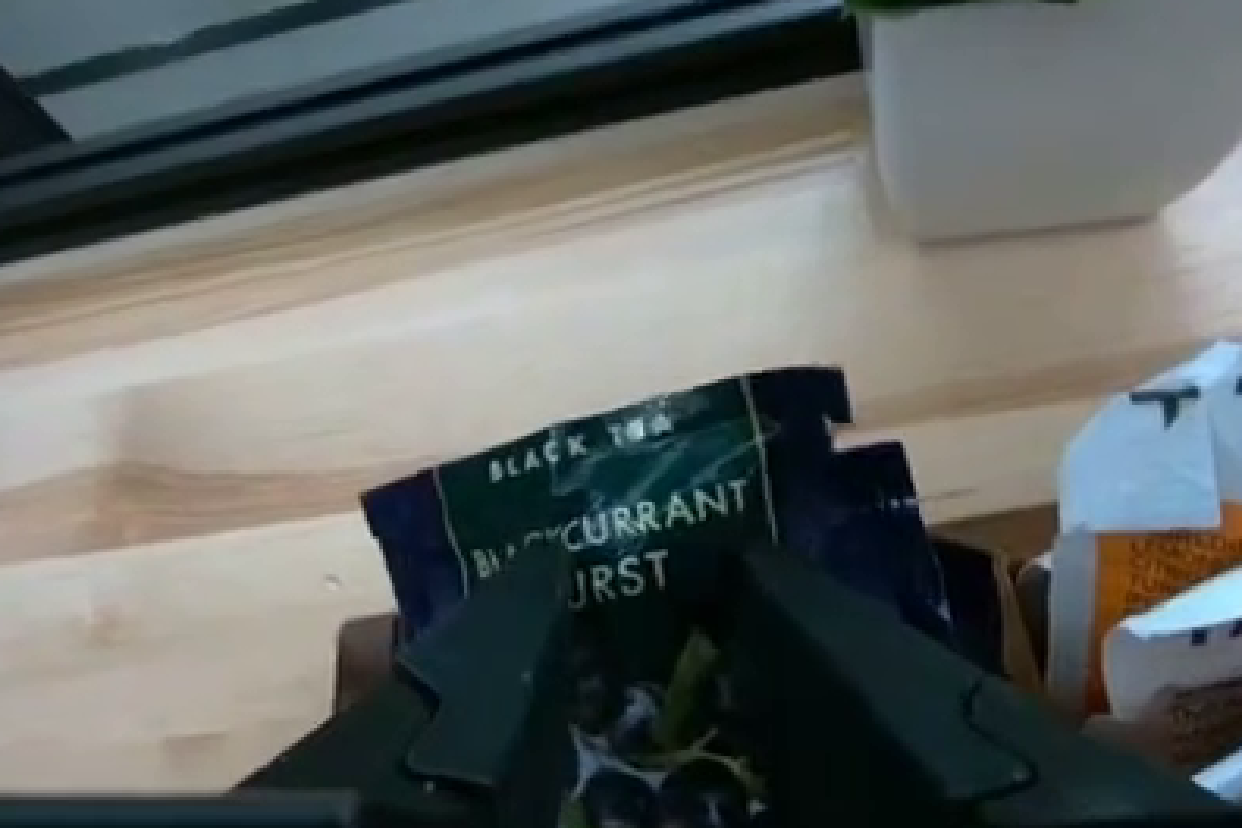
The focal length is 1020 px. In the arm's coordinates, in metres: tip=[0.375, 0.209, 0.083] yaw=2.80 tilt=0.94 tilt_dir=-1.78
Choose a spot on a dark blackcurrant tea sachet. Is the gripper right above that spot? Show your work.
Dark blackcurrant tea sachet: at (631, 525)
Going straight down, the gripper lands at: (669, 599)
Gap right in the picture ≈ -0.003 m
Gap up in the picture ≈ 0.004 m
Picture right, in the arm's axes = (cos(yaw), sin(yaw)) = (cos(2.80), sin(2.80)) = (-0.942, 0.335)
Picture up, in the arm's axes = (-sin(yaw), cos(yaw)) = (-0.335, -0.942)
Move = gap right · picture right + gap up · picture up = -0.003 · (-0.942, 0.335) + 0.004 · (-0.335, -0.942) = (0.001, -0.005) m
Target = tip + move = (0.375, 0.209) + (0.001, -0.005) = (0.376, 0.204) m
Distance to move = √(0.001² + (-0.005)²) = 0.005 m
Lined up (within 0.02 m)? 0.005 < 0.02, so yes
